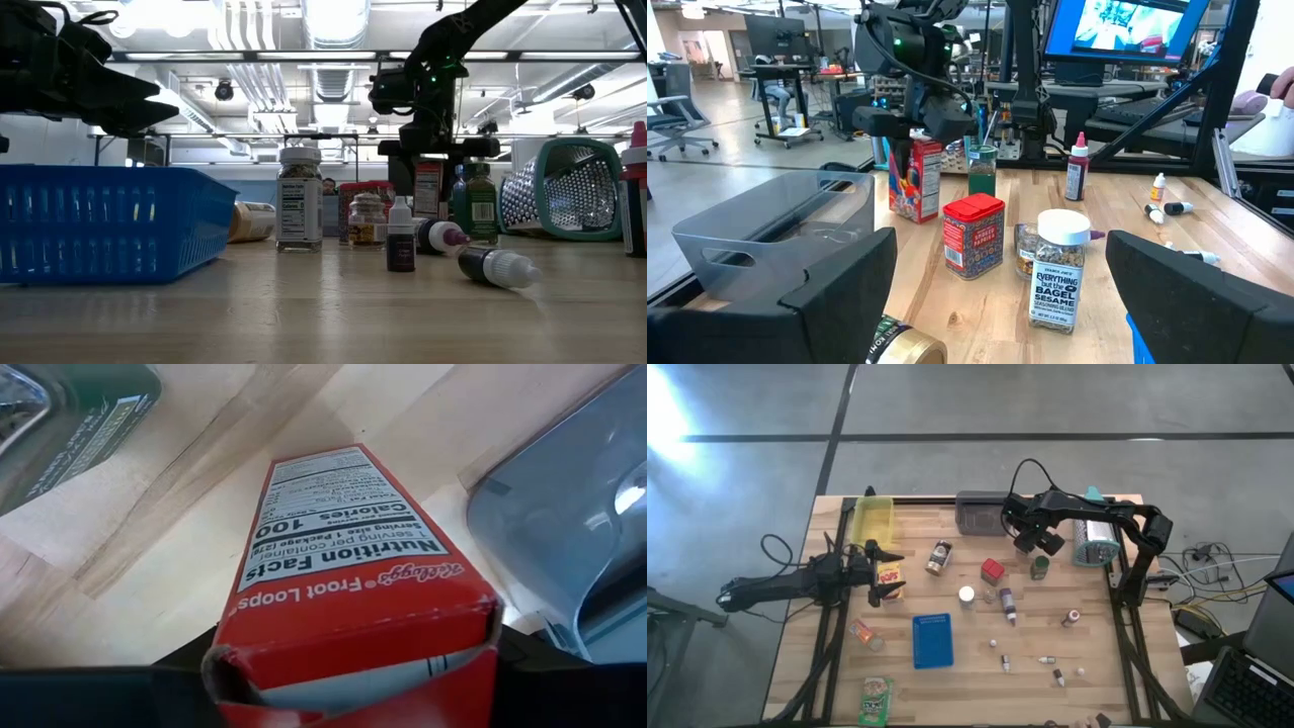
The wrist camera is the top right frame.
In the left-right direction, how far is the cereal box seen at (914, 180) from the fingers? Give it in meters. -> Measured sideways from the fingers, the position of the cereal box seen at (914, 180) is 0.104 meters to the left.
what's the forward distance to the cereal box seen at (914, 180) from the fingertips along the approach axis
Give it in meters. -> In the pointing direction, the distance still to close between the jaws and the cereal box seen at (914, 180) is 0.388 meters.
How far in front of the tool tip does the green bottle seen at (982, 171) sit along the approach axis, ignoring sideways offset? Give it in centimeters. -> Along the gripper's pointing direction, the green bottle seen at (982, 171) lies ahead of the fingertips by 40.9 centimeters.
